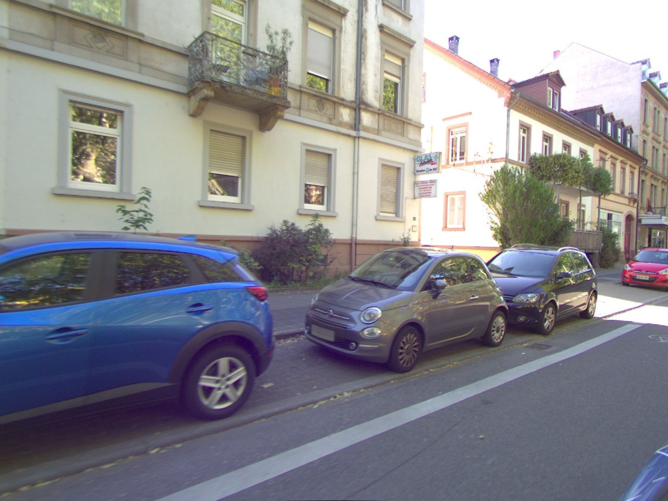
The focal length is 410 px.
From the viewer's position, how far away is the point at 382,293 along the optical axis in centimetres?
523

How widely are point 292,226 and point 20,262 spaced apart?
807 cm

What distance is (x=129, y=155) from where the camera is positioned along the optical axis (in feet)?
29.4

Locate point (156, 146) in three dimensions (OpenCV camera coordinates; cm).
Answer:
(-399, -225, 932)

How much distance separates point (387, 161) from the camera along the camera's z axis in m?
14.0

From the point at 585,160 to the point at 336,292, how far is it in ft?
69.4

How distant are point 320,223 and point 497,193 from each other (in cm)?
1072

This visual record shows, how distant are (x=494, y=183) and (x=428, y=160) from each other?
20.8 ft

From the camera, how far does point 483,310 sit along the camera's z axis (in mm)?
6337

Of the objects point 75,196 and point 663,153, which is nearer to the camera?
point 75,196

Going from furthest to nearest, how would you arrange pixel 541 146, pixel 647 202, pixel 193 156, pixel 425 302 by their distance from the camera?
pixel 647 202 > pixel 541 146 > pixel 193 156 > pixel 425 302

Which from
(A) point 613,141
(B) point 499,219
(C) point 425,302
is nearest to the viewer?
(C) point 425,302

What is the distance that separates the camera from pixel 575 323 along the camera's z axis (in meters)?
8.68

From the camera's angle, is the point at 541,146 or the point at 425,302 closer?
the point at 425,302

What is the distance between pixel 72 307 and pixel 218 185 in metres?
13.3

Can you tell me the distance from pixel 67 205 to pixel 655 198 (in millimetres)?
44688

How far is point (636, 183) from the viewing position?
32.8 metres

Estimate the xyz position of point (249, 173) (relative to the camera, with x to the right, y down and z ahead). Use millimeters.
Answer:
(-2218, -1952, 10856)

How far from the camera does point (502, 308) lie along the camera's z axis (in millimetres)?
6958

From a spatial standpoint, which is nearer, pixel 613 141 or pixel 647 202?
pixel 613 141

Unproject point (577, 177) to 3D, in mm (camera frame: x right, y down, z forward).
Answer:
(12118, -3521, 20516)

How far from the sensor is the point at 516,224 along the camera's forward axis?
18.7 metres

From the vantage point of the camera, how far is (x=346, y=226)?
13.1 meters
